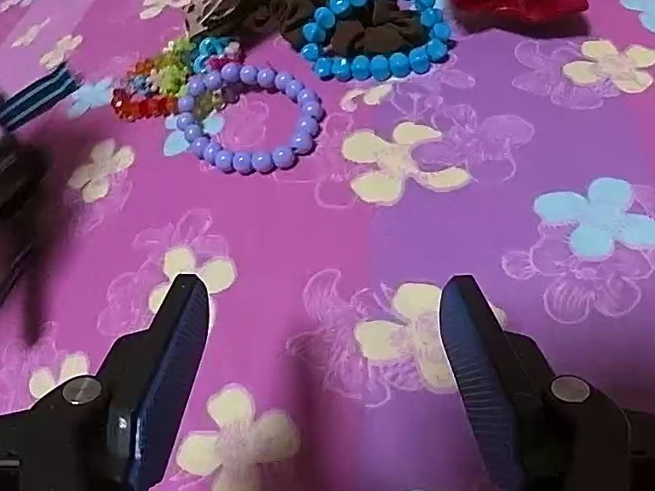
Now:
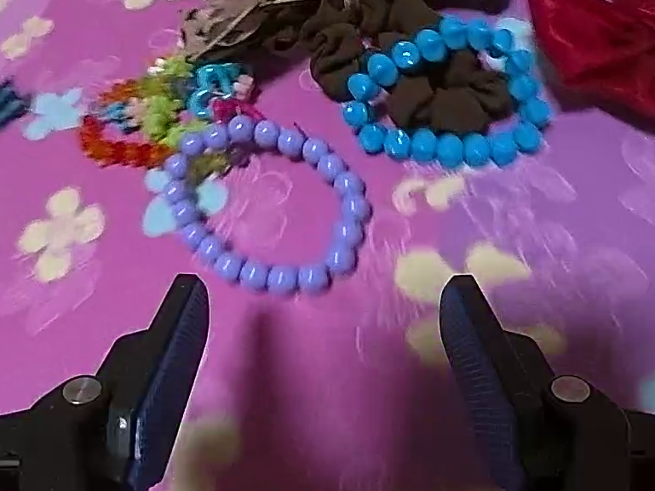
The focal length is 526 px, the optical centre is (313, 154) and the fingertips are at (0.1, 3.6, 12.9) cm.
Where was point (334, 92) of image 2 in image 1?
[296, 43]
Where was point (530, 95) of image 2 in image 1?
[435, 22]
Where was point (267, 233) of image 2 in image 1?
[252, 139]
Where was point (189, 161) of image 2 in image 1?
[195, 100]
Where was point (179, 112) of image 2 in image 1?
[187, 76]
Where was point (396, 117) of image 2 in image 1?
[339, 50]
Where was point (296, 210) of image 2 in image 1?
[272, 121]
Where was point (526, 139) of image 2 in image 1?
[435, 52]
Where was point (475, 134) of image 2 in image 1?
[397, 52]
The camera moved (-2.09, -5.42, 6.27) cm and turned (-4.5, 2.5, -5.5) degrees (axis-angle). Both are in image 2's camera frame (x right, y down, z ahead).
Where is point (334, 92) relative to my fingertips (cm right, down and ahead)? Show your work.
Same point in image 1: (296, 43)
Lens distortion: small
Corrected for the turn = (296, 43) rotated by (4.5, -2.5, 5.5) degrees = (285, -3)
Disparity in y = -3 - 92 = -95 px
Pixels from centre = -3 - 154 = -157 px
Depth = (focal length * move down - pixels from centre * move ahead) / disparity = (526 * (-5.42) - (-157) * 6.27) / (-95) = (-2850.92 - (-984.39)) / (-95) = -1866.53 / (-95) = 19.6 cm
Right of the camera = (x - centre x) * depth / focal length = (334 - 313) * 19.6 / 526 = 0.8 cm
Down from the camera = (y - centre y) * depth / focal length = (92 - 154) * 19.6 / 526 = -2.3 cm
Offset = (right, down, depth) - fingertips = (0.8, -2.3, 19.6) - (0.1, 3.6, 12.9) = (0.7, -5.9, 6.7) cm
Between the fingers? no
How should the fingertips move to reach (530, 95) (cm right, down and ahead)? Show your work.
Same point in image 1: (435, 22)
Lens distortion: large, but it mostly cancels out here
Corrected for the turn = (435, 22) rotated by (4.5, -2.5, 5.5) degrees = (428, -10)
Disparity in y = -10 - 95 = -105 px
Pixels from centre = -10 - 154 = -164 px
Depth = (focal length * move down - pixels from centre * move ahead) / disparity = (526 * (-5.42) - (-164) * 6.27) / (-105) = (-2850.92 - (-1028.28)) / (-105) = -1822.64 / (-105) = 17.4 cm
Right of the camera ≈ 7.6 cm
Down from the camera ≈ -2.1 cm
Offset = (right, down, depth) - fingertips = (7.6, -2.1, 17.4) - (0.1, 3.6, 12.9) = (7.5, -5.7, 4.5) cm
Between the fingers? no
